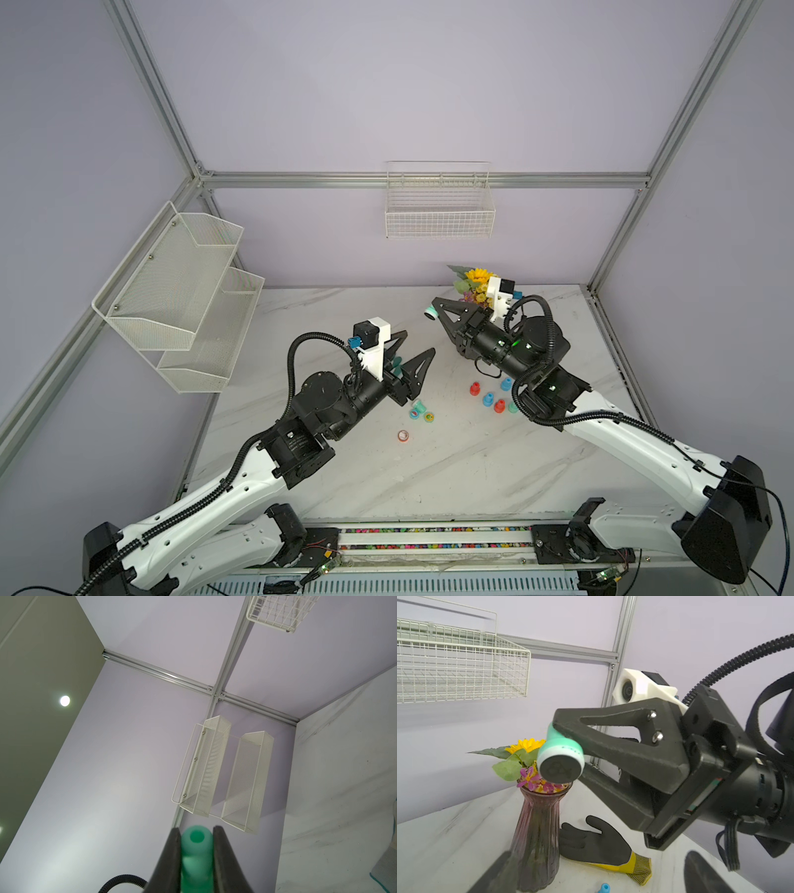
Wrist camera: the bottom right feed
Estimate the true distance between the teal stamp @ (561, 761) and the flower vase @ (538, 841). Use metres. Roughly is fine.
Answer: ~0.36 metres
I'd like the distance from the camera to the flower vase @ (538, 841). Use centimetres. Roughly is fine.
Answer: Approximately 44 centimetres.
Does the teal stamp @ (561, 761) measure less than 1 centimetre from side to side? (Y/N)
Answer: N
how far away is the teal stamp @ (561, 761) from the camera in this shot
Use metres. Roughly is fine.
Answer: It's about 0.13 metres away.
